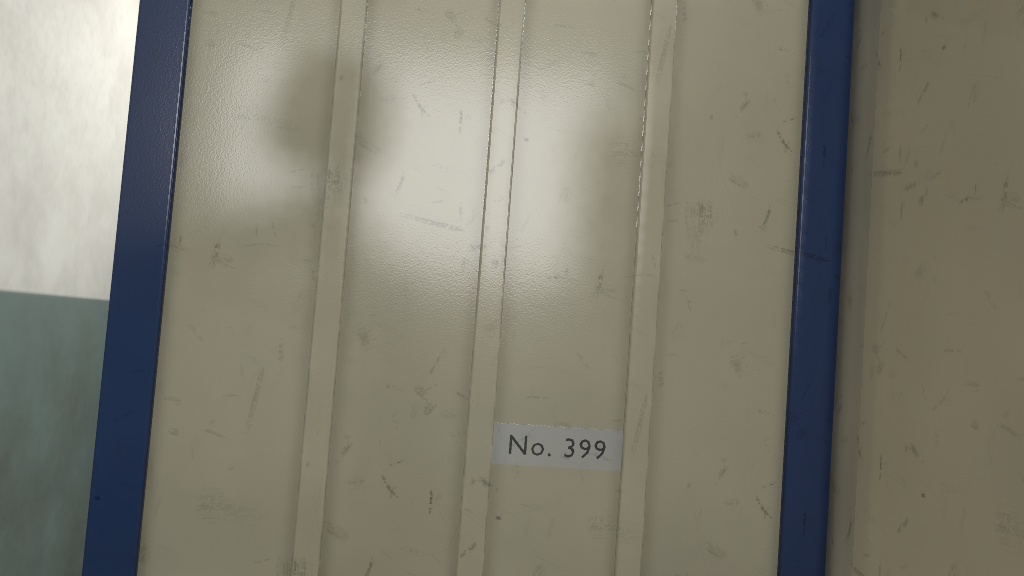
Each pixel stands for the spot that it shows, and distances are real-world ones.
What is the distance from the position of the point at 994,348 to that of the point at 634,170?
0.547 feet

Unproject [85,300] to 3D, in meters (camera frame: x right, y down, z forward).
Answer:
(-1.494, 0.044, 2.958)

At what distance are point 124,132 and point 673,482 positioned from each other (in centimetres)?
327.7

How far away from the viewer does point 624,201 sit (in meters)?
0.387

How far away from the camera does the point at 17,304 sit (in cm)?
247.1

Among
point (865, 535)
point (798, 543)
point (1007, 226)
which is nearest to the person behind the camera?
point (1007, 226)

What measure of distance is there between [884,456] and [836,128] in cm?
15.3

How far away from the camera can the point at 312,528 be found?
0.363 metres

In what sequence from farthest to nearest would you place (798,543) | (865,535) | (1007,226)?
(798,543)
(865,535)
(1007,226)

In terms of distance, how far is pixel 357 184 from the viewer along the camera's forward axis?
1.231 ft

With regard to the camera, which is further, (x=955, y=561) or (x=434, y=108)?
(x=434, y=108)

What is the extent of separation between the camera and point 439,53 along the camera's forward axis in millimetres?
382

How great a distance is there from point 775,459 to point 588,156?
163 millimetres

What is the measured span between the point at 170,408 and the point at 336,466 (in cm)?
7.5

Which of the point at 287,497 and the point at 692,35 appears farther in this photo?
the point at 692,35

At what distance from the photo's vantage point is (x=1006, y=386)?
0.274 m

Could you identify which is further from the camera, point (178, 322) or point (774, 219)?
point (774, 219)

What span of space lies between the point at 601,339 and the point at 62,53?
109.26 inches

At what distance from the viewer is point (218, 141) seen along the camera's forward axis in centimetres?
37.0

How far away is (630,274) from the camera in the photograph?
0.385 metres

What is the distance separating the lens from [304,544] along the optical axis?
363 millimetres

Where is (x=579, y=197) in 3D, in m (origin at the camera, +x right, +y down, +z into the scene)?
(0.031, -0.041, 0.385)

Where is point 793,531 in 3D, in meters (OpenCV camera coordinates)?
(0.128, 0.111, 0.384)
